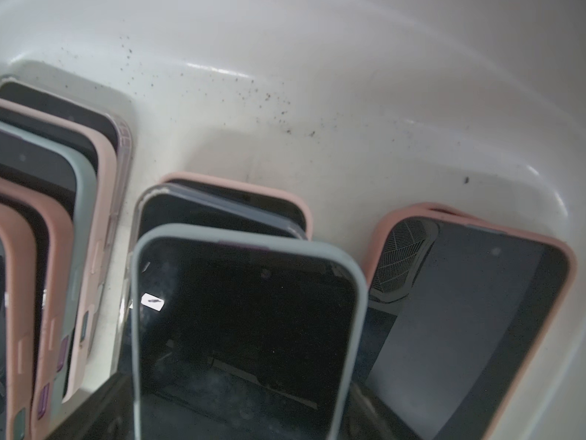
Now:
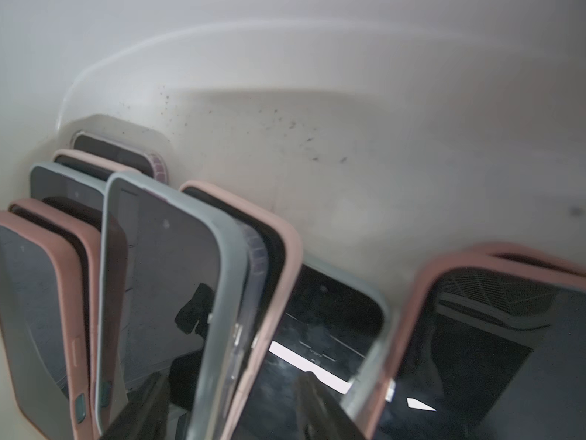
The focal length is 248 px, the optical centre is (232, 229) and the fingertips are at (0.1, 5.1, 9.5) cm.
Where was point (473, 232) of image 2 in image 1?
[405, 196]
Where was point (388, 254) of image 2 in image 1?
[347, 217]
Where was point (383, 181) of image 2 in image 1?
[344, 154]
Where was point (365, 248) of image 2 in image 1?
[329, 213]
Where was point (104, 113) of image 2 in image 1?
[39, 59]
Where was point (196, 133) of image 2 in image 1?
[165, 95]
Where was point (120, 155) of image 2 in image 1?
[70, 112]
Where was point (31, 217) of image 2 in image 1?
out of view
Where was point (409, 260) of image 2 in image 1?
[363, 221]
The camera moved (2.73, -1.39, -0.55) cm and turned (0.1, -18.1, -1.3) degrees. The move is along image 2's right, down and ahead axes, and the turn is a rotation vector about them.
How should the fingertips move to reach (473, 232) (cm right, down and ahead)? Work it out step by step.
Same point in image 1: (405, 196)
Lens distortion: small
Without the rotation = (405, 196) rotated by (-0.1, 18.1, 1.3) degrees = (562, 191)
Disparity in x = 562 − 473 = 89 px
Pixels from centre = 562 − 232 = 330 px
Depth = (focal length × move right − pixels from centre × move ahead) ÷ disparity = (248 × 2.73 − 330 × (-0.55)) ÷ 89 = (677.04 − (-181.5)) ÷ 89 = 858.54 ÷ 89 = 9.6 cm
Right of the camera = (x − centre x) × depth ÷ focal length = (473 − 232) × 9.6 ÷ 248 = 9.3 cm
Down from the camera = (y − centre y) × depth ÷ focal length = (232 − 229) × 9.6 ÷ 248 = 0.1 cm
From the fingertips = (right, down, depth) − fingertips = (9.3, 0.1, 9.6) − (0.1, 5.1, 9.5) = (9.2, -5.0, 0.1) cm
Between the fingers? no
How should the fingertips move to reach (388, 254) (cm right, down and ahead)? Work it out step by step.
Same point in image 1: (347, 217)
Lens distortion: small
Without the rotation = (347, 217) rotated by (-0.1, 18.1, 1.3) degrees = (463, 219)
Disparity in x = 463 − 388 = 75 px
Pixels from centre = 463 − 232 = 231 px
Depth = (focal length × move right − pixels from centre × move ahead) ÷ disparity = (248 × 2.73 − 231 × (-0.55)) ÷ 75 = (677.04 − (-127.05)) ÷ 75 = 804.09 ÷ 75 = 10.7 cm
Right of the camera = (x − centre x) × depth ÷ focal length = (388 − 232) × 10.7 ÷ 248 = 6.7 cm
Down from the camera = (y − centre y) × depth ÷ focal length = (254 − 229) × 10.7 ÷ 248 = 1.1 cm
From the fingertips = (right, down, depth) − fingertips = (6.7, 1.1, 10.7) − (0.1, 5.1, 9.5) = (6.6, -4.0, 1.2) cm
Between the fingers? no
